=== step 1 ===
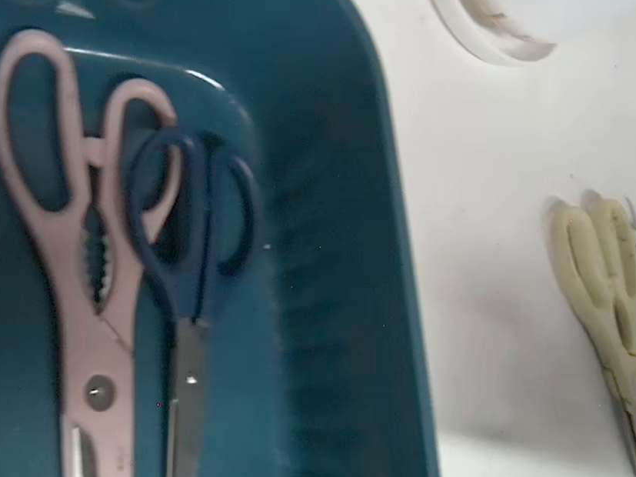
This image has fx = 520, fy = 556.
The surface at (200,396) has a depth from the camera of 7.4 inches.
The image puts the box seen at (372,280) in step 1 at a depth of 7.7 inches.
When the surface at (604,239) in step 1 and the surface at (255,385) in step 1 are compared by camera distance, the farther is the surface at (604,239) in step 1.
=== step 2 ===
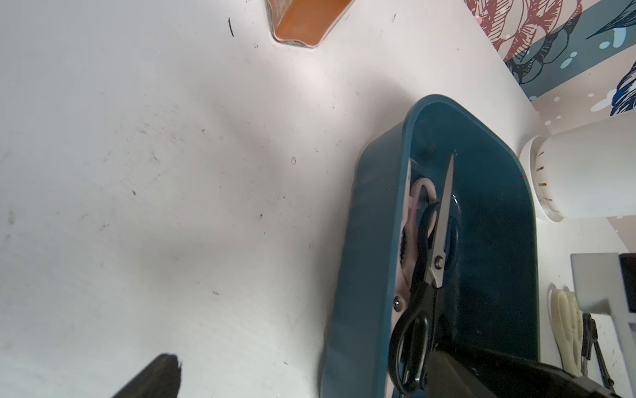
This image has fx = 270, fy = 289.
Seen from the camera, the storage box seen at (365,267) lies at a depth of 6.6 inches.
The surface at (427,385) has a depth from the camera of 3.8 inches.
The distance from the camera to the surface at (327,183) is 8.5 inches.
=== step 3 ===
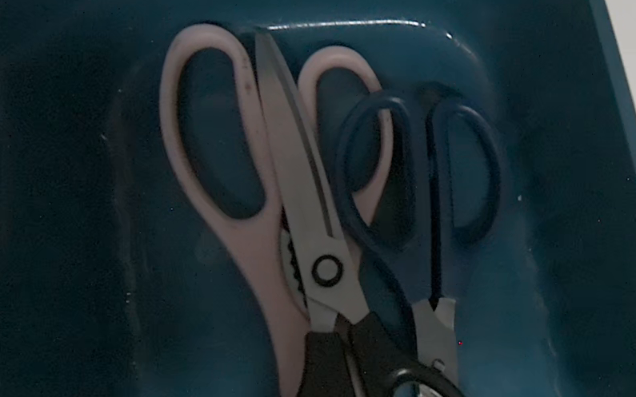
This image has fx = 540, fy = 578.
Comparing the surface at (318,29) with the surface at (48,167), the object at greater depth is the surface at (318,29).
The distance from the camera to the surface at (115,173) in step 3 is 7.6 inches.
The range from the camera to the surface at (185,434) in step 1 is 7.1 inches.
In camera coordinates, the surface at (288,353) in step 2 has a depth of 6.9 inches.
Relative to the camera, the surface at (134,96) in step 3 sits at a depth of 7.8 inches.
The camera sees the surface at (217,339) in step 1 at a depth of 8.1 inches.
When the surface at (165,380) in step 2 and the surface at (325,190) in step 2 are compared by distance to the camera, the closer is the surface at (165,380) in step 2.
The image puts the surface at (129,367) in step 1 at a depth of 6.7 inches.
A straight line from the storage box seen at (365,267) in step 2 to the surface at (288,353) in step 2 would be 2.9 inches long.
